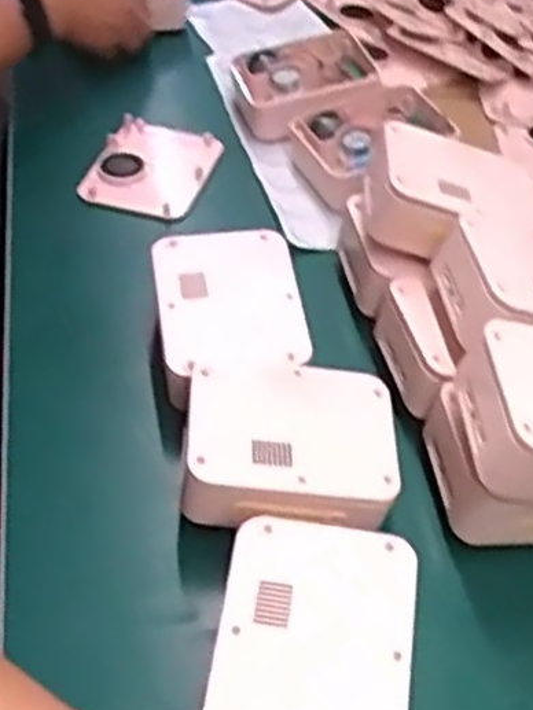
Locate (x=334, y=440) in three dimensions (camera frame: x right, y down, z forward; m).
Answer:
(0.041, 0.051, 0.552)

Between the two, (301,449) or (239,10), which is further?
(239,10)

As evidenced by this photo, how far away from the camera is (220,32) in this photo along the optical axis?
1.001 metres

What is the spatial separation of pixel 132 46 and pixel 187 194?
233 mm

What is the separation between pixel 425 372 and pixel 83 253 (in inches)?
13.16

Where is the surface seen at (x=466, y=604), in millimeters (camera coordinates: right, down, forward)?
(117, 147, 533)

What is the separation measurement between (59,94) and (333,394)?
0.494m

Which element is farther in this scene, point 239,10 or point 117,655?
point 239,10

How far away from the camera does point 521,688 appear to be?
504mm

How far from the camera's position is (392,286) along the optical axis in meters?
0.637

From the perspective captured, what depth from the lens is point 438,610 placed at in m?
0.523

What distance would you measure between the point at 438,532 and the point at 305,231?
309 millimetres

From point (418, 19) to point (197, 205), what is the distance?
0.363 m

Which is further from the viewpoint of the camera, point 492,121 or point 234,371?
point 492,121

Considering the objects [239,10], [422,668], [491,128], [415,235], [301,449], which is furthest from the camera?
[239,10]

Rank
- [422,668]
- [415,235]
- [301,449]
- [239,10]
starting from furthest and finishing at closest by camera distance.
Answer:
[239,10] > [415,235] > [301,449] > [422,668]

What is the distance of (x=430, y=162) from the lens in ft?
2.168

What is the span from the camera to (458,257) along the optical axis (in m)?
0.597

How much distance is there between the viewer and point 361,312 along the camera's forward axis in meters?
0.684

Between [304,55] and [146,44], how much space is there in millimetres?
168

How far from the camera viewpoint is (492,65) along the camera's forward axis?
96.2 cm

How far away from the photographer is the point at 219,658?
45.3 centimetres

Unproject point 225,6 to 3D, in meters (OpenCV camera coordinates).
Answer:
(-0.045, -0.392, 1.048)
